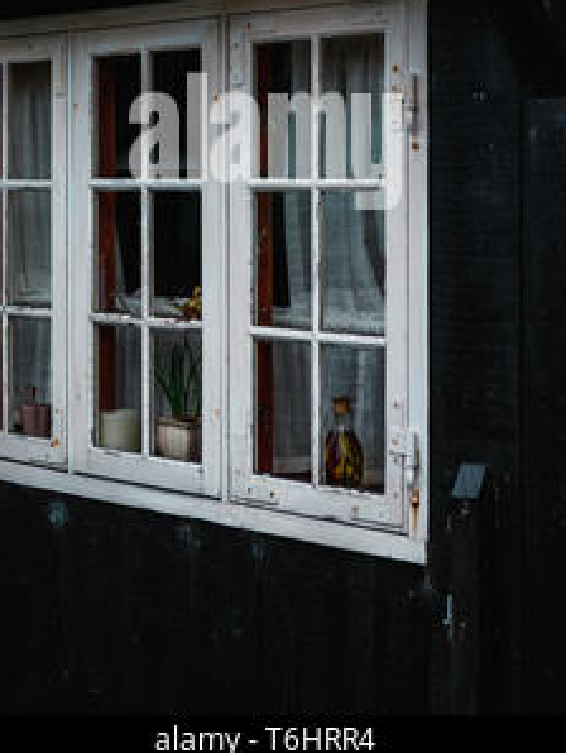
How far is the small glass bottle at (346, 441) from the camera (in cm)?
448.8
